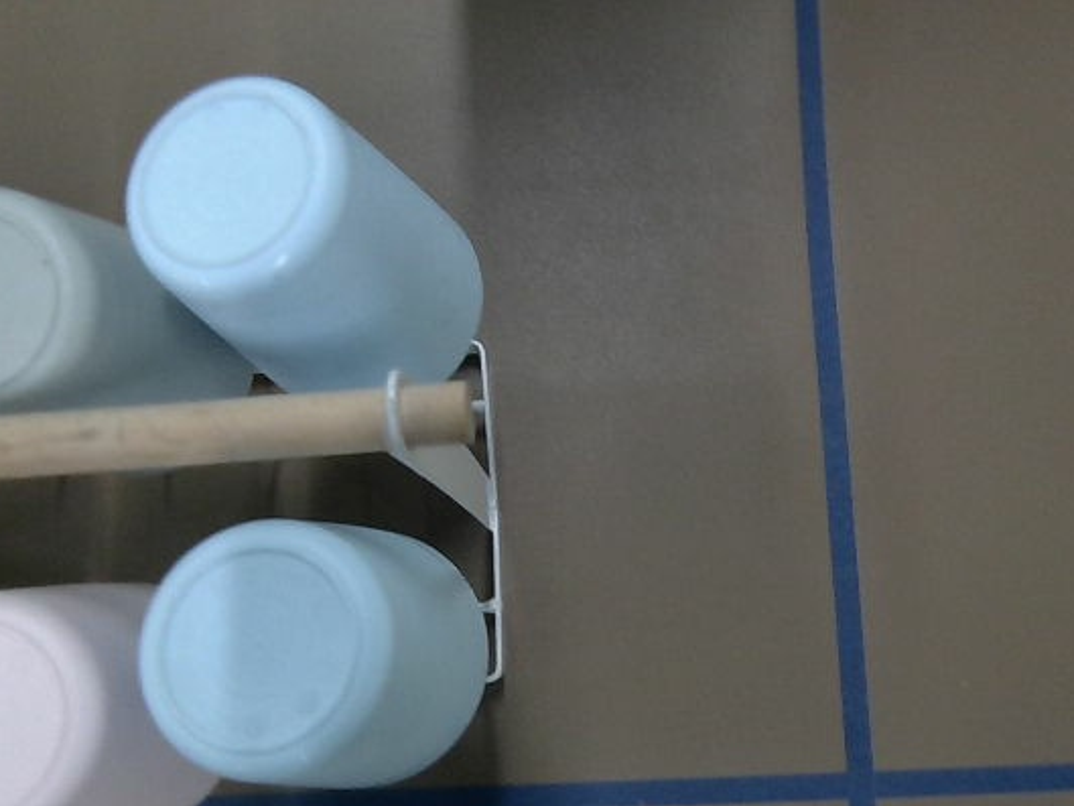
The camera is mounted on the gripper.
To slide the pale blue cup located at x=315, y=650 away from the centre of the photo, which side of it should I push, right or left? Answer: right
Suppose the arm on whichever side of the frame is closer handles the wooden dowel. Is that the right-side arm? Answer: no
